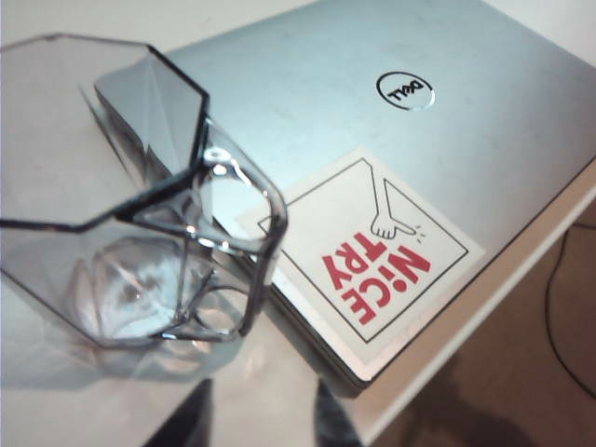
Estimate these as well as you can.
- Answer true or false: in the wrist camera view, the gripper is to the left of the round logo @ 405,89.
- True.
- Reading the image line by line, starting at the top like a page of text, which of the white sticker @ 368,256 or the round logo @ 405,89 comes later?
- The white sticker.
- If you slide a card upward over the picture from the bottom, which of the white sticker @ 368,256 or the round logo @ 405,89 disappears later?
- The round logo.
